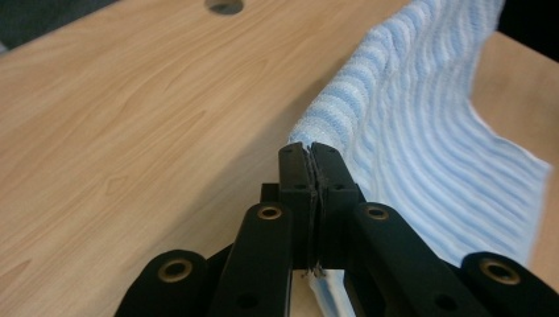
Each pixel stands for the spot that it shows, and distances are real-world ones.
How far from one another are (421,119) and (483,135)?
72mm

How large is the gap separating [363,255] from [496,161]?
0.976 feet

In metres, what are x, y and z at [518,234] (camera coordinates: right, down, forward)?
(0.215, 0.068, 0.256)

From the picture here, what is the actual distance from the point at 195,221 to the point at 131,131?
0.106 metres

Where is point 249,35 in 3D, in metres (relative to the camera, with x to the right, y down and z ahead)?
(-0.036, -0.147, 0.339)

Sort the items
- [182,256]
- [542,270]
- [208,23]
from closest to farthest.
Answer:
[182,256], [542,270], [208,23]

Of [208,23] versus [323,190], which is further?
[208,23]

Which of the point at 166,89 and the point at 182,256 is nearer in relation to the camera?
the point at 182,256

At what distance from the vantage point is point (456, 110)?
1.004 feet

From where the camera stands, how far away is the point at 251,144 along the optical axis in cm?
26.9

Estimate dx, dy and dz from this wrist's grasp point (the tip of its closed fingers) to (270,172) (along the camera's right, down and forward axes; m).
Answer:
(-0.017, 0.005, 0.144)

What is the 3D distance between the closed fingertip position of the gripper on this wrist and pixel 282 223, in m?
0.045

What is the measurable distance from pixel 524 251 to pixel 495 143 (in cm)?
11.0

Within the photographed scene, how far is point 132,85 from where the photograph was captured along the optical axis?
28.4 cm

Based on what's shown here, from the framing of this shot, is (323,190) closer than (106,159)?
Yes

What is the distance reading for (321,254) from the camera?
0.085 metres

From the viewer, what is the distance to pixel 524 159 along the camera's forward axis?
0.293m

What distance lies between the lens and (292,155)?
11.1 centimetres

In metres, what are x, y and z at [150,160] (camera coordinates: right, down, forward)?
(-0.113, 0.001, 0.250)

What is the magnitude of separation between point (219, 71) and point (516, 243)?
32.6cm

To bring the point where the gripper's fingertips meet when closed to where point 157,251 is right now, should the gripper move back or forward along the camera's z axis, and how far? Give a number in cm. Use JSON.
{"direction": "forward", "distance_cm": 10.2}

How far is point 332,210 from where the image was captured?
0.082 metres

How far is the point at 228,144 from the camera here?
26.6 cm

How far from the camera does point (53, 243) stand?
0.688 feet

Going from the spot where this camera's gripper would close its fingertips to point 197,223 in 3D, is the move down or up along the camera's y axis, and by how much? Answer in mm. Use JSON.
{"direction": "down", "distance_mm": 45}

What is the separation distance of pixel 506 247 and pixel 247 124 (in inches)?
10.12

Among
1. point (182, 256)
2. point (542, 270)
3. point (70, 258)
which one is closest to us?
point (182, 256)
